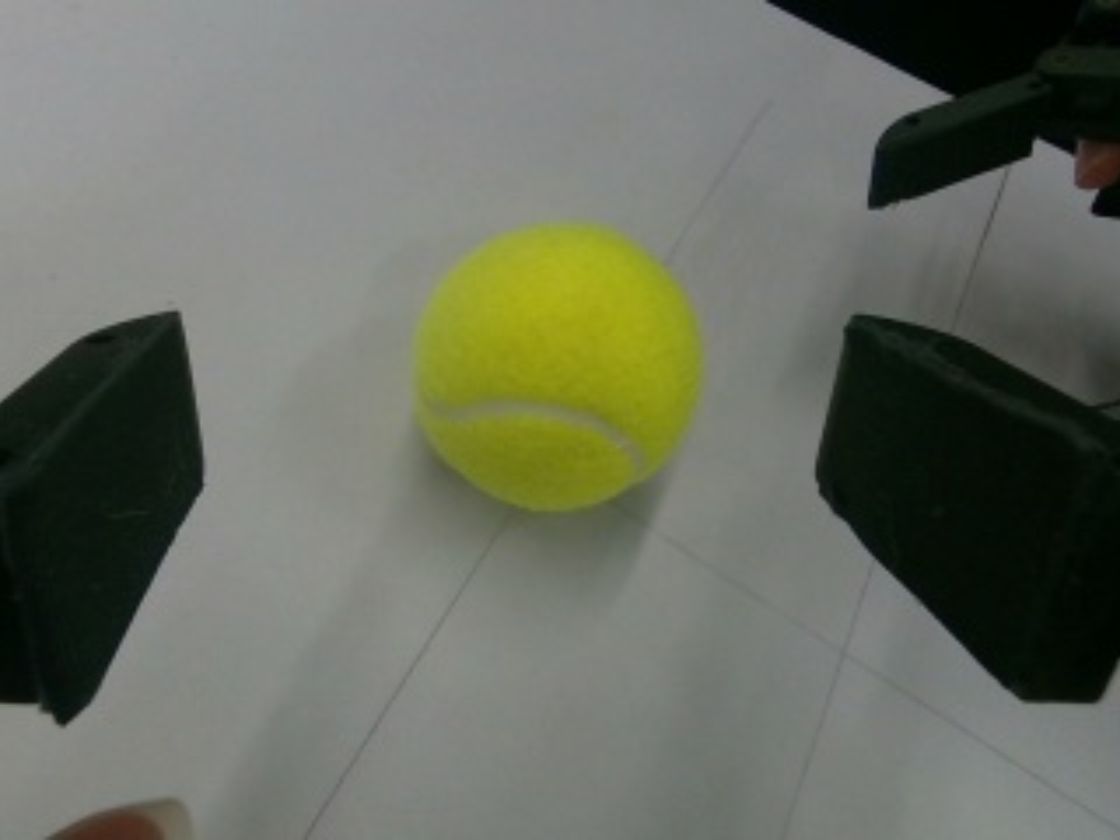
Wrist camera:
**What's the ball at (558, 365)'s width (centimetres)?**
6.2 centimetres

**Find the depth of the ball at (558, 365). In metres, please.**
0.149 metres

